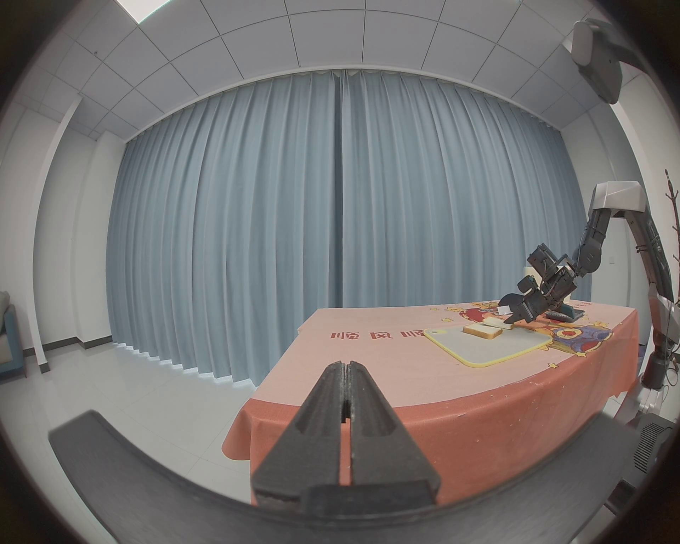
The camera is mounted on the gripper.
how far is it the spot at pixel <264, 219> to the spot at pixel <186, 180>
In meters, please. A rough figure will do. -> 0.9 meters.
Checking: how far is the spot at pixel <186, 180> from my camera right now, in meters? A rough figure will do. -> 1.3 meters.
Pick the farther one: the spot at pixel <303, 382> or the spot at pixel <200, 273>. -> The spot at pixel <200, 273>.
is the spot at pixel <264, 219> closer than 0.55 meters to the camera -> Nope.
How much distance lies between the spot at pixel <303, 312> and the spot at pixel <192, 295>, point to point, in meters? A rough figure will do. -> 1.0 meters.
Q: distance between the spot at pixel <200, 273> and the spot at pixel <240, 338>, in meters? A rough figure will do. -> 0.6 meters.
